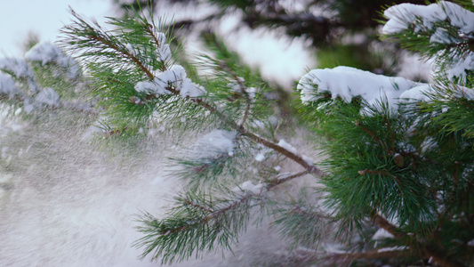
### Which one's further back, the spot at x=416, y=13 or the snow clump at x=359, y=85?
the snow clump at x=359, y=85

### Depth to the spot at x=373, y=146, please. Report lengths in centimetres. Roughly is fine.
72 cm

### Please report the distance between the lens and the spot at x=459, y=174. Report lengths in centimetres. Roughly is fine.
81 cm

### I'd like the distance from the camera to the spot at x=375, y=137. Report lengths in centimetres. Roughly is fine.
70 cm

